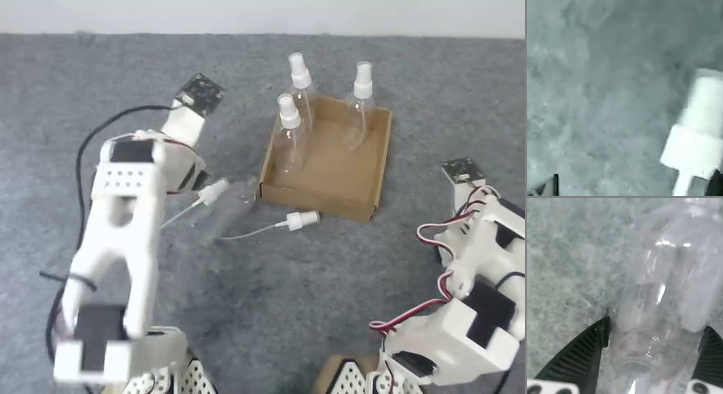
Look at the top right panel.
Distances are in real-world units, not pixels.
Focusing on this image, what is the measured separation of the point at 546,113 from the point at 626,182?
0.153ft

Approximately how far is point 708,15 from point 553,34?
0.07 m

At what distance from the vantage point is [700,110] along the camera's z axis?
0.18m

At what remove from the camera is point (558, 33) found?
0.20m

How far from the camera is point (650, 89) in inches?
7.62

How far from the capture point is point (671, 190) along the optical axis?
192mm

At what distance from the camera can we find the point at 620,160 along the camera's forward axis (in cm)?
19.6

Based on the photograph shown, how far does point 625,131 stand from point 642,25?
0.04 m

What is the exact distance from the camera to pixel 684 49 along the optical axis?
7.52 inches

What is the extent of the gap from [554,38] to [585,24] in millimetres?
15

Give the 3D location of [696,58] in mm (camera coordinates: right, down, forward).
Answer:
(29, -16, 190)

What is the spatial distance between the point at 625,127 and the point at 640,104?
0.039 feet

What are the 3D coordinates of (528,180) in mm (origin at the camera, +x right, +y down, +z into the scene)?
(-44, 37, 203)

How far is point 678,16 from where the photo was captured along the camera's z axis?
0.627ft

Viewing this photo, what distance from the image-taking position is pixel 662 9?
19.2 centimetres

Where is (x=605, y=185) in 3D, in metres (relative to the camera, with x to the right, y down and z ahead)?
(-0.009, 0.038, 0.198)

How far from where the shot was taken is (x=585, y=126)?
199mm
